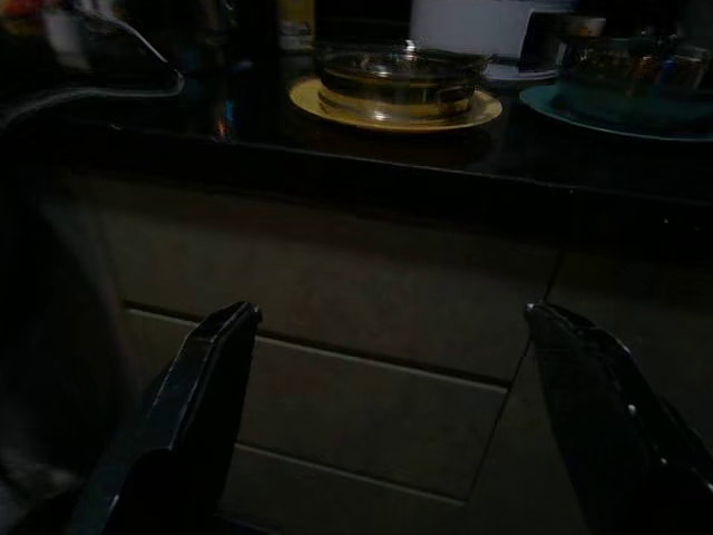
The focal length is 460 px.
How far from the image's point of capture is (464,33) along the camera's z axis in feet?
2.00

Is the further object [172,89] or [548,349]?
[172,89]

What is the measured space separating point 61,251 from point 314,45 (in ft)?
1.73

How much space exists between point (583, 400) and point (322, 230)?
0.35 metres

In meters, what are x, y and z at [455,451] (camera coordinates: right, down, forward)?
(0.115, 0.238, 0.554)

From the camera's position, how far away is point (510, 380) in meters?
0.47

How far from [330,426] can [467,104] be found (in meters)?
0.42

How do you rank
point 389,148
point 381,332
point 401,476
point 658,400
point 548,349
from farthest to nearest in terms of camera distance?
point 401,476, point 381,332, point 389,148, point 548,349, point 658,400

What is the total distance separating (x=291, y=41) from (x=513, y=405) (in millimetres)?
655

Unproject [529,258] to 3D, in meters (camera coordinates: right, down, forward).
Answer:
(0.145, -0.002, 0.390)

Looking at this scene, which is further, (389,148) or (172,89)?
(172,89)

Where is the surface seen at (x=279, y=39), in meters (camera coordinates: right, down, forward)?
(-0.139, -0.369, 0.756)

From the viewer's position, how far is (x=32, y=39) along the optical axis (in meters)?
0.45

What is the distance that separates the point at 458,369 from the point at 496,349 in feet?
0.16

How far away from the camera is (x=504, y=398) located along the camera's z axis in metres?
0.49

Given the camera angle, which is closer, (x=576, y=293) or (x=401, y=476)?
(x=576, y=293)

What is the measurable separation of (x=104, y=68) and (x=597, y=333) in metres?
0.53

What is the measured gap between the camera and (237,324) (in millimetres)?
92

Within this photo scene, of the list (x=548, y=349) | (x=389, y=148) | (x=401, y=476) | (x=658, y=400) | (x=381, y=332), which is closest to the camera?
(x=658, y=400)

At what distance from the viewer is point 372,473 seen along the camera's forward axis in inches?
24.26

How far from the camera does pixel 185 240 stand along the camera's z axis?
46.0 centimetres

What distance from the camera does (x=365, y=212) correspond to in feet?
1.30

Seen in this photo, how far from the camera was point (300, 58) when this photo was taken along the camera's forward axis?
704 millimetres
